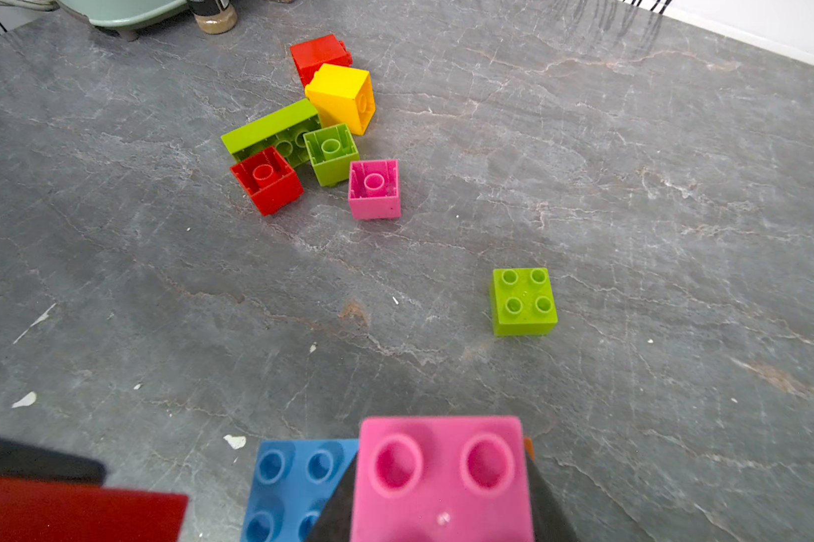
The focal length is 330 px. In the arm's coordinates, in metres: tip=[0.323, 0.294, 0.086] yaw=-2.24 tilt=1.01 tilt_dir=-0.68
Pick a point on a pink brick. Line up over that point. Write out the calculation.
Pink brick: pixel (440, 504)
Spot straight below the gripper: (441, 460)
Offset right in the image: about -0.001 m
Offset up in the image: about -0.008 m
Image right, in the arm's axes = (cos(yaw), sin(yaw)) = (cos(-2.24), sin(-2.24)) = (-0.620, -0.784)
Image up, in the arm's axes = (-sin(yaw), cos(yaw)) = (0.784, -0.620)
Move = offset right * image right + offset up * image up = -0.001 * (-0.620, -0.784) + (-0.008) * (0.784, -0.620) = (-0.006, 0.006) m
New position = tip + move = (0.323, 0.294) + (-0.006, 0.006) = (0.317, 0.300) m
Length of the move = sqrt((-0.006)^2 + 0.006^2) = 0.008 m
Lined up before the move (within 0.02 m)? 0.008 < 0.02, so yes
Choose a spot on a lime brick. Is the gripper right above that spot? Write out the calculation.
Lime brick: pixel (331, 145)
Spot straight below the gripper: (441, 460)
Offset right in the image: about -0.078 m
Offset up in the image: about 0.188 m
Image right, in the arm's axes = (cos(yaw), sin(yaw)) = (cos(-2.24), sin(-2.24)) = (-0.620, -0.784)
Image up, in the arm's axes = (-sin(yaw), cos(yaw)) = (0.784, -0.620)
Move = offset right * image right + offset up * image up = -0.078 * (-0.620, -0.784) + 0.188 * (0.784, -0.620) = (0.196, -0.055) m
New position = tip + move = (0.323, 0.294) + (0.196, -0.055) = (0.519, 0.239) m
Length of the move = sqrt(0.196^2 + (-0.055)^2) = 0.204 m
Lined up (within 0.02 m)? 0.204 >= 0.02, so no
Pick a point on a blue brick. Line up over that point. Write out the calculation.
Blue brick: pixel (301, 469)
Spot straight below the gripper: (441, 460)
Offset right in the image: about -0.046 m
Offset up in the image: about -0.001 m
Image right, in the arm's axes = (cos(yaw), sin(yaw)) = (cos(-2.24), sin(-2.24)) = (-0.620, -0.784)
Image up, in the arm's axes = (-sin(yaw), cos(yaw)) = (0.784, -0.620)
Move = offset right * image right + offset up * image up = -0.046 * (-0.620, -0.784) + (-0.001) * (0.784, -0.620) = (0.028, 0.037) m
New position = tip + move = (0.323, 0.294) + (0.028, 0.037) = (0.351, 0.331) m
Length of the move = sqrt(0.028^2 + 0.037^2) = 0.046 m
Lined up before the move (within 0.02 m)? 0.046 >= 0.02, so no
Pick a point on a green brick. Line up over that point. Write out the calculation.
Green brick: pixel (520, 292)
Spot straight below the gripper: (441, 460)
Offset right in the image: about 0.044 m
Offset up in the image: about 0.081 m
Image right, in the arm's axes = (cos(yaw), sin(yaw)) = (cos(-2.24), sin(-2.24)) = (-0.620, -0.784)
Image up, in the arm's axes = (-sin(yaw), cos(yaw)) = (0.784, -0.620)
Move = offset right * image right + offset up * image up = 0.044 * (-0.620, -0.784) + 0.081 * (0.784, -0.620) = (0.036, -0.085) m
New position = tip + move = (0.323, 0.294) + (0.036, -0.085) = (0.359, 0.209) m
Length of the move = sqrt(0.036^2 + (-0.085)^2) = 0.092 m
Lined up before the move (within 0.02 m)? 0.092 >= 0.02, so no
